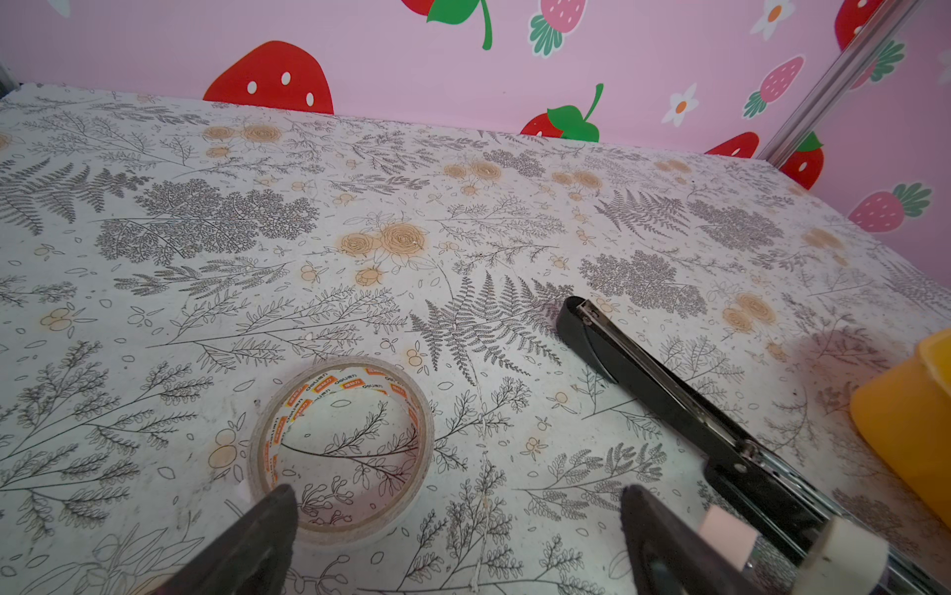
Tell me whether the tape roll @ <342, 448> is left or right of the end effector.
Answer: left
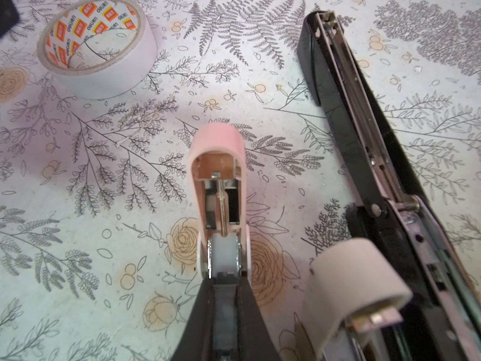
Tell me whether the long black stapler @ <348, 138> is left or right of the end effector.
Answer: right
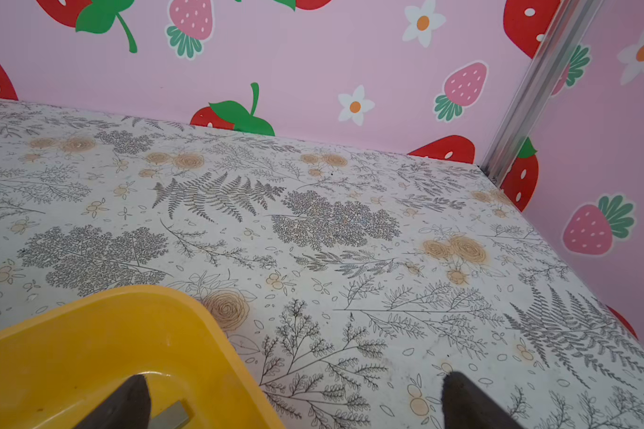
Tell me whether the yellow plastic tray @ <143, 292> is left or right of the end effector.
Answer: left
